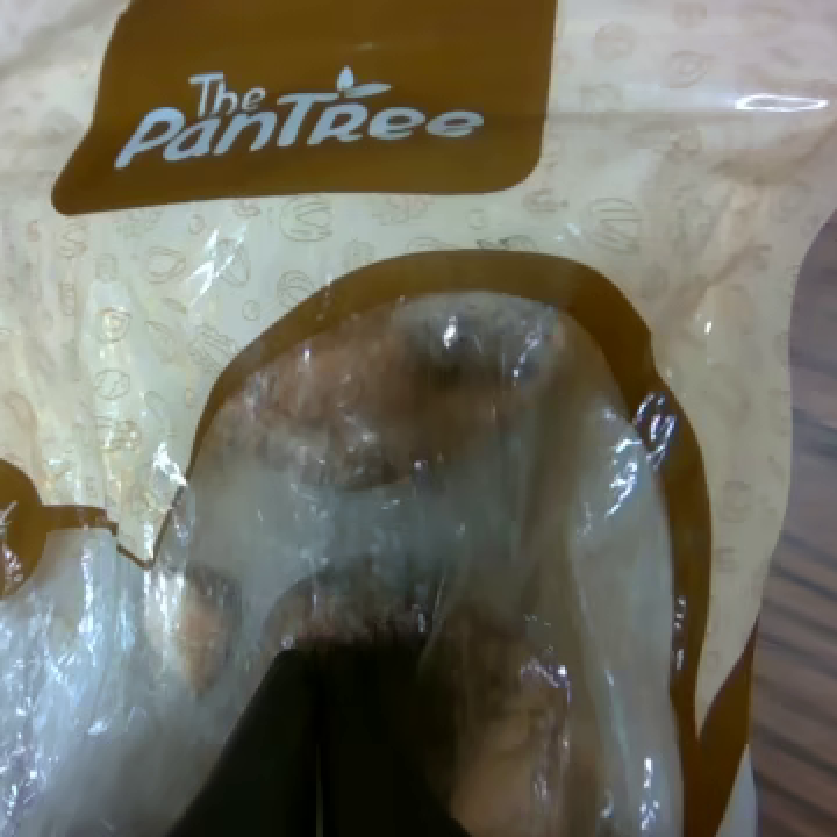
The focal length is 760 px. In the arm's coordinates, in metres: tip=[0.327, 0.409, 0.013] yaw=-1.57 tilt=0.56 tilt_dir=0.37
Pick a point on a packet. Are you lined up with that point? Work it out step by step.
Packet: pixel (363, 247)
Where the gripper would land: (359, 655)
Error right in the image ≈ 0.003 m
Error up in the image ≈ 0.061 m
Image right, in the arm's axes = (cos(yaw), sin(yaw)) = (cos(-1.57), sin(-1.57)) = (0.001, -1.000)
Image up, in the arm's axes = (-sin(yaw), cos(yaw)) = (1.000, 0.001)
Move = error right × image right + error up × image up = 0.003 × (0.001, -1.000) + 0.061 × (1.000, 0.001) = (0.061, -0.003) m
Target = tip + move = (0.327, 0.409) + (0.061, -0.003) = (0.388, 0.406) m
Length of the move = √(0.061² + (-0.003)²) = 0.061 m
Lined up (within 0.02 m)? 0.061 ≥ 0.02, so no
